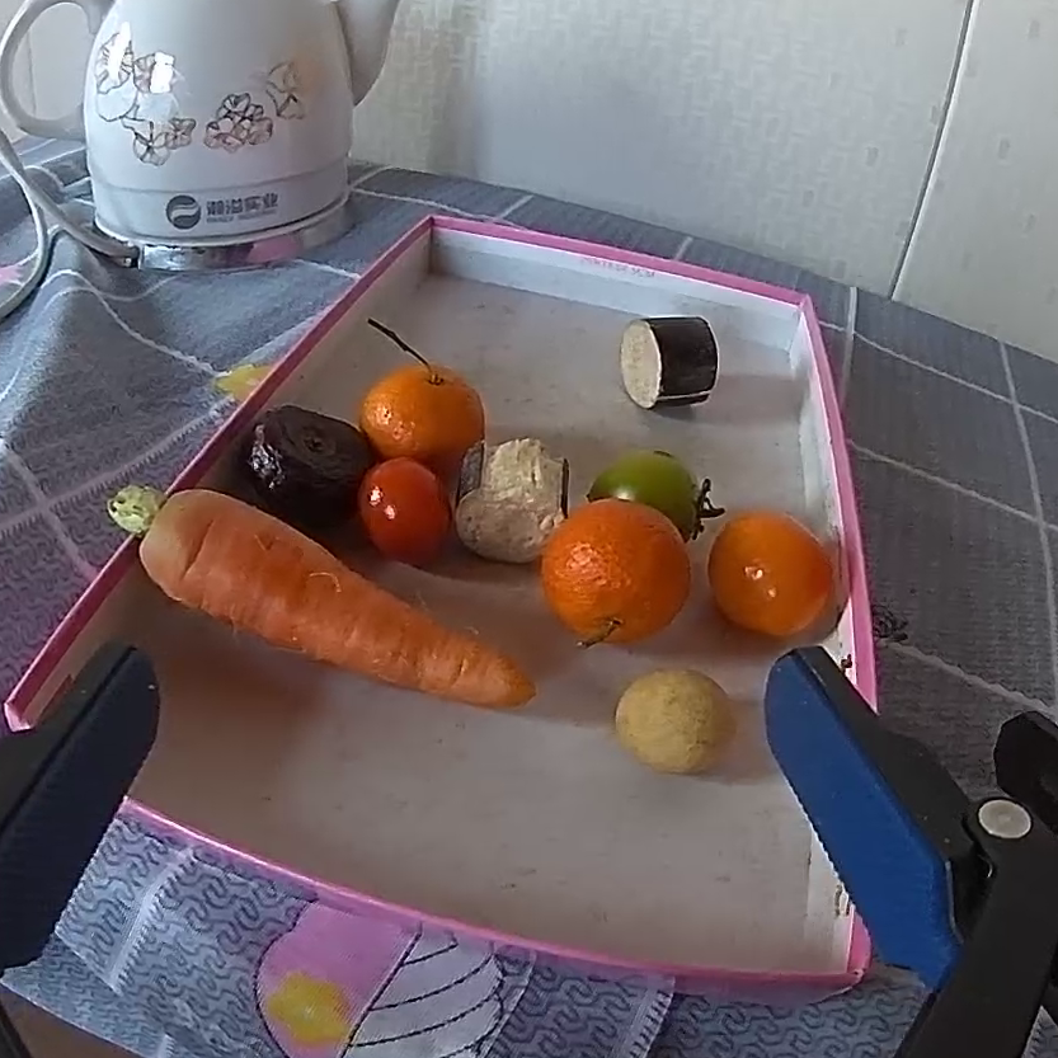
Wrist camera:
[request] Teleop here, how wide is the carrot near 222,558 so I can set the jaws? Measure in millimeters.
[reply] 23 mm.
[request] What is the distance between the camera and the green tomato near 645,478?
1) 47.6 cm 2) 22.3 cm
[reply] 2
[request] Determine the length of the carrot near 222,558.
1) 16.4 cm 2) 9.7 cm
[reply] 2
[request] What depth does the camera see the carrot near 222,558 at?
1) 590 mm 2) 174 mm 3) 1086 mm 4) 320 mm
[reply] 2
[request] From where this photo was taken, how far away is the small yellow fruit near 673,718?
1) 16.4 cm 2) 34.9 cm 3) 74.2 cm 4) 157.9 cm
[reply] 1
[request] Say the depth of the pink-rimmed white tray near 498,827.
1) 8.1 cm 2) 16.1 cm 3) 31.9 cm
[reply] 2
